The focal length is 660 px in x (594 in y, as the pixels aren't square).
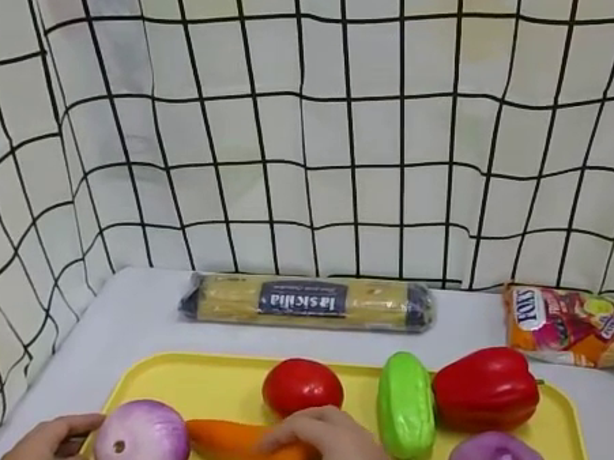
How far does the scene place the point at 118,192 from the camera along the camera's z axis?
756 millimetres

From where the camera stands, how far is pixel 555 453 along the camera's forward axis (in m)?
0.551

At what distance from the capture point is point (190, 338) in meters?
0.697

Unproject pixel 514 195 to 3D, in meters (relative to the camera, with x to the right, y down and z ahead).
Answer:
(0.218, -0.040, 0.683)

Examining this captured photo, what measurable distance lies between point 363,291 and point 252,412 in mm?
188

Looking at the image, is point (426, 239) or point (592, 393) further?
point (426, 239)

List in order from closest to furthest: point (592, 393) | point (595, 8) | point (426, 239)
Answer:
point (595, 8) → point (592, 393) → point (426, 239)

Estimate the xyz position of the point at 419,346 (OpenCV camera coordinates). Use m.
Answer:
(0.115, 0.132, 0.663)

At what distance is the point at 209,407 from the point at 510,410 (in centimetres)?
26.8

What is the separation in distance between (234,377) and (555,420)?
300mm

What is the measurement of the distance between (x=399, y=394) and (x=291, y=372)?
99mm

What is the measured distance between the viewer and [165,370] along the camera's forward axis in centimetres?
63.9

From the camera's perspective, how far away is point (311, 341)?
68.3 centimetres

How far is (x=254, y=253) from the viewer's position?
2.633ft

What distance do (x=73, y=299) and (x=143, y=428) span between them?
256 mm

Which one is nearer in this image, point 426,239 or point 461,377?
point 461,377

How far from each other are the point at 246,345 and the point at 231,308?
53 millimetres

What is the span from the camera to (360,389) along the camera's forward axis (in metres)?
0.621

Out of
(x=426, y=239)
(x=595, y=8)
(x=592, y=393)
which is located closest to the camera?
(x=595, y=8)

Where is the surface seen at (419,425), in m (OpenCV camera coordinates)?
(0.094, 0.182, 0.543)

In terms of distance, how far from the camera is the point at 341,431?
1.522ft

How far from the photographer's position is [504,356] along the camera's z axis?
57.5cm
